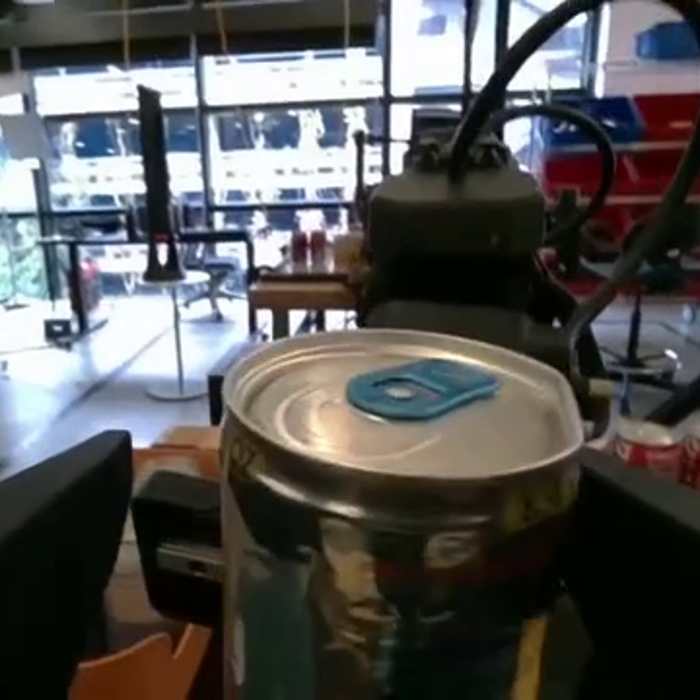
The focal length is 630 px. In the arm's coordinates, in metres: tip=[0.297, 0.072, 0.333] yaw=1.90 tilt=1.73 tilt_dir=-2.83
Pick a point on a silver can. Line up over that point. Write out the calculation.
Silver can: pixel (395, 506)
Where the gripper would land: (336, 466)
Gap right in the image ≈ 0.004 m
Gap up in the image ≈ -0.035 m
Image right, in the arm's axes = (cos(yaw), sin(yaw)) = (cos(1.90), sin(1.90)) = (-0.323, 0.946)
Image up, in the arm's axes = (-sin(yaw), cos(yaw)) = (-0.946, -0.323)
Move = gap right × image right + gap up × image up = 0.004 × (-0.323, 0.946) + (-0.035) × (-0.946, -0.323) = (0.032, 0.015) m
New position = tip + move = (0.297, 0.072) + (0.032, 0.015) = (0.329, 0.087) m
Distance to move = √(0.032² + 0.015²) = 0.035 m
Lined up already (within 0.02 m)? 0.035 ≥ 0.02, so no
